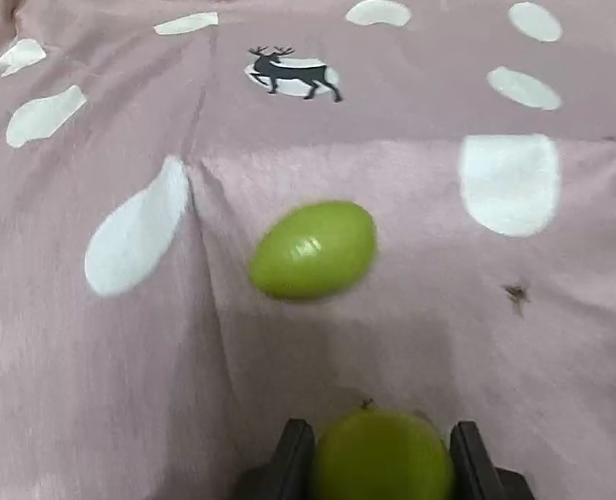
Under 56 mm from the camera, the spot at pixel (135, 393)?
No
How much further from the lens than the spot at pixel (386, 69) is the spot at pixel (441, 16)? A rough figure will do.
93 mm
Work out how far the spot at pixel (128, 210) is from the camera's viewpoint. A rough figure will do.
208 mm
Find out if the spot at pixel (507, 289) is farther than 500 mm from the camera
No
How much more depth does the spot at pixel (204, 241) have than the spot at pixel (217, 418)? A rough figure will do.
53 mm
